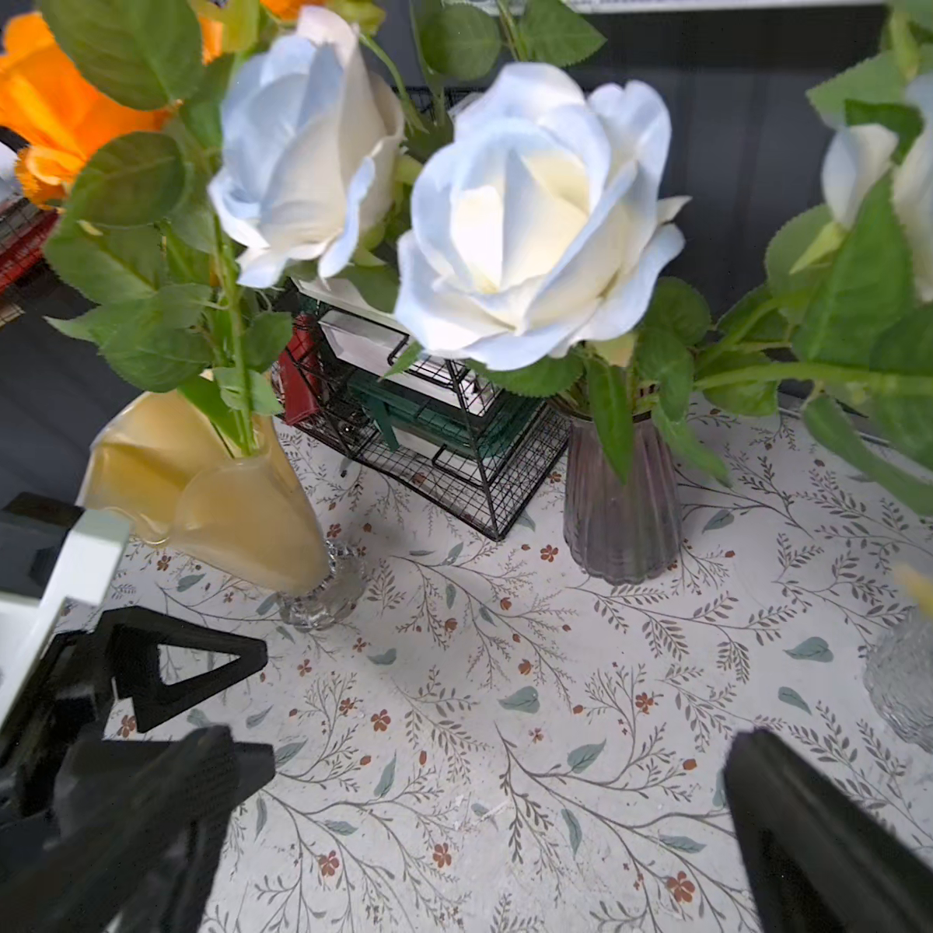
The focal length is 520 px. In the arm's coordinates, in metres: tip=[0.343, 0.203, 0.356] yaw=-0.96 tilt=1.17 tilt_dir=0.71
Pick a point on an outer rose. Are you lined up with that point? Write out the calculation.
Outer rose: pixel (542, 241)
Where the gripper would land if lowered straight down: (594, 882)
Gap right in the image ≈ 0.020 m, ignoring height (the point only appears left of the landing spot because of the viewpoint)
Gap up in the image ≈ 0.111 m
Image right, in the arm's axes = (cos(yaw), sin(yaw)) = (cos(-0.96), sin(-0.96)) = (0.574, -0.819)
Image up, in the arm's axes = (-sin(yaw), cos(yaw)) = (0.819, 0.574)
Move = gap right × image right + gap up × image up = 0.020 × (0.574, -0.819) + 0.111 × (0.819, 0.574) = (0.102, 0.047) m
Target = tip + move = (0.343, 0.203) + (0.102, 0.047) = (0.445, 0.250) m
Length of the move = √(0.102² + 0.047²) = 0.112 m
Lined up (within 0.02 m)? 0.112 ≥ 0.02, so no
